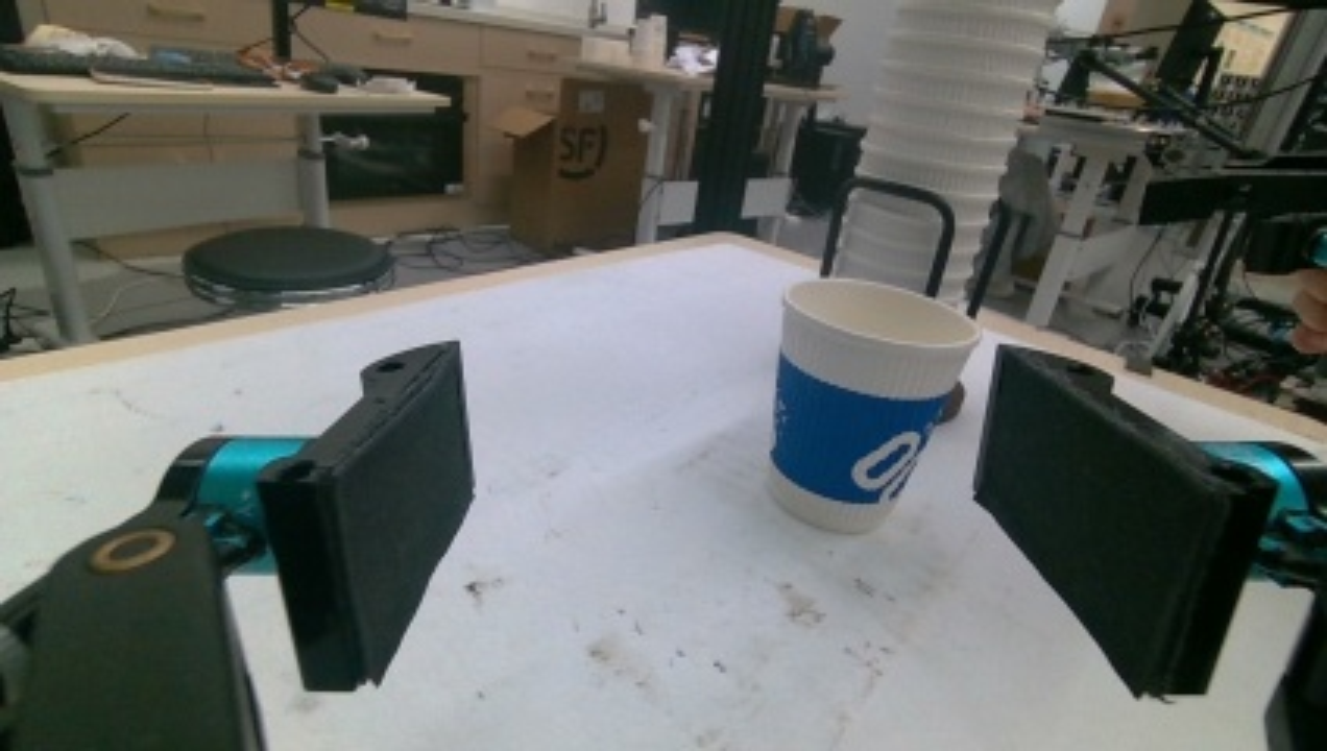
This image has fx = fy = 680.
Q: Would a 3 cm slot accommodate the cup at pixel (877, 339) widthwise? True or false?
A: false
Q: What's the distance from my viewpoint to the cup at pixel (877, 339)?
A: I'd estimate 24.3 cm.
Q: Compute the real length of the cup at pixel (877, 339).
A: 10.9 cm.
